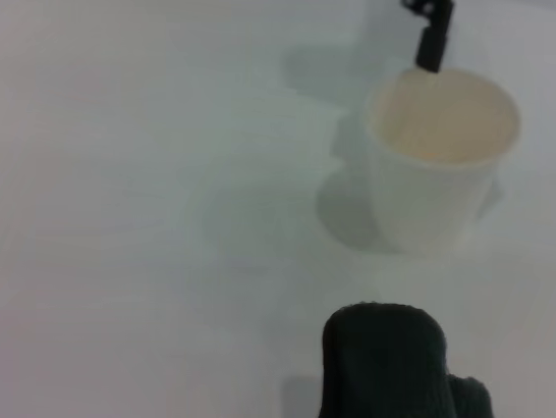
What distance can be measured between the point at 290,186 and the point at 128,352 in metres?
0.13

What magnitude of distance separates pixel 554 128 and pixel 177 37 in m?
0.27

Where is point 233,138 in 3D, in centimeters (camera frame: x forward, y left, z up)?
(39.4, 2.8, 4.5)

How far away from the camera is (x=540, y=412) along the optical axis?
0.28m

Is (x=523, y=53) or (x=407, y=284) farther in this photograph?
(x=523, y=53)

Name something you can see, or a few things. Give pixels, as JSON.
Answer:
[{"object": "white cup", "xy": [441, 151]}]

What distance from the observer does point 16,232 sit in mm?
350

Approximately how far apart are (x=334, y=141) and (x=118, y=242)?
0.477ft

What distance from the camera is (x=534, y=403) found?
0.28 meters

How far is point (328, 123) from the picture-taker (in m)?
0.40

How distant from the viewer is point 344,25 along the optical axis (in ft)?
1.53

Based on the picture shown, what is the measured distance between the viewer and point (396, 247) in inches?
13.29

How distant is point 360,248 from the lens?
13.30 inches

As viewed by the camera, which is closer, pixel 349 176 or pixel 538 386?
pixel 538 386

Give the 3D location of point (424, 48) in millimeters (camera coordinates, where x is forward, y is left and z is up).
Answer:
(302, -71, 78)

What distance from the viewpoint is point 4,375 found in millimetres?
296

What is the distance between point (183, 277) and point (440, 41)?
0.18 meters

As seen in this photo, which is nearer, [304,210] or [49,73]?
[304,210]
